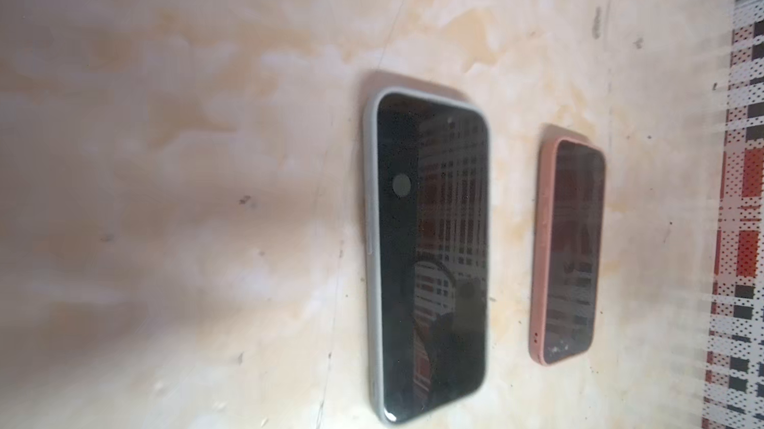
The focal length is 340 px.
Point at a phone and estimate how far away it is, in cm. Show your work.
Location: (426, 133)
Edges: (425, 93), (432, 409)
Apparent span = sqrt((432 - 425)^2 + (409 - 93)^2) = 316 px
Physical span: about 14.6 cm
Distance = focal length * physical span / apparent span = 340 * 14.6 / 316 = 15.7 cm
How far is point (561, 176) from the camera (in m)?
0.229
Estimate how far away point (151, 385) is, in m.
0.114
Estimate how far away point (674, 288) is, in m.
0.409
